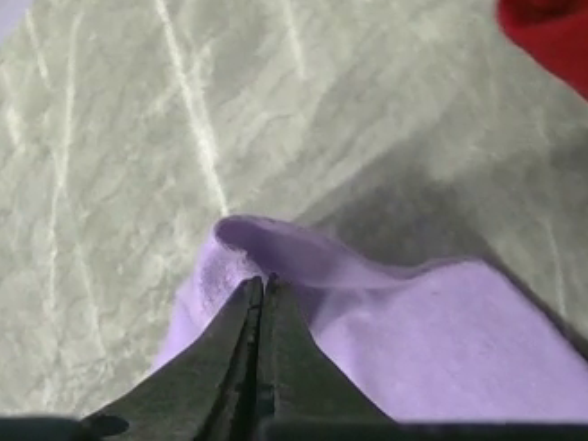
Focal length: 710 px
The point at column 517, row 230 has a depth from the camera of 17 cm.
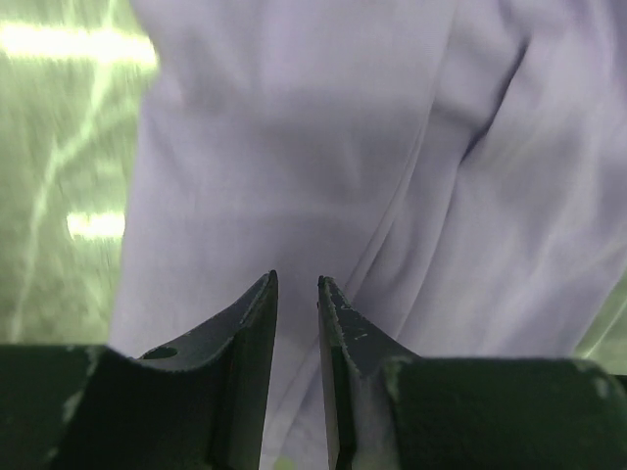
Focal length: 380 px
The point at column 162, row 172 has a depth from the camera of 14 cm.
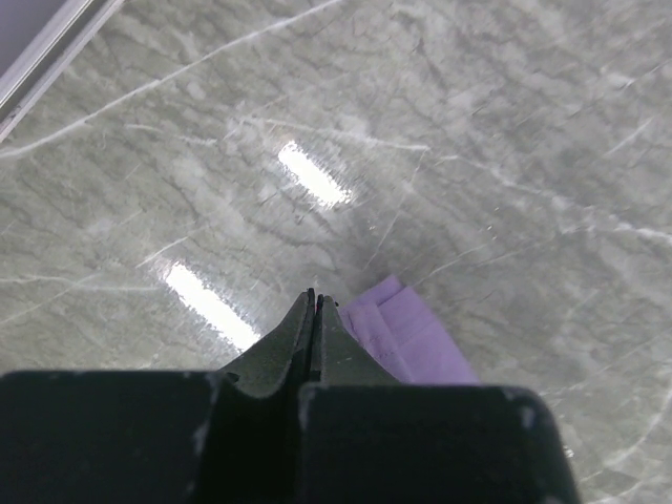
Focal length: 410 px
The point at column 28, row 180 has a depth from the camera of 21 cm.
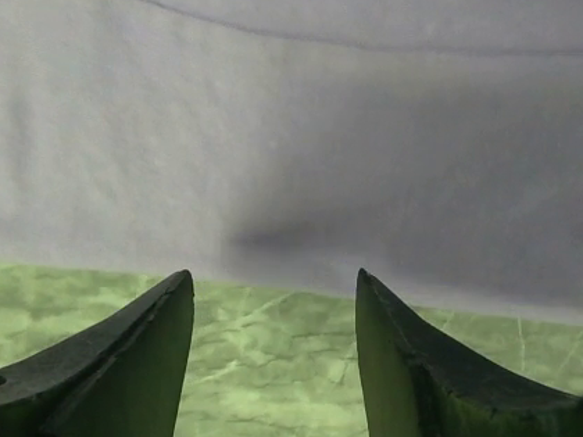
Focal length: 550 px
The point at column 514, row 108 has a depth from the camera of 14 cm.
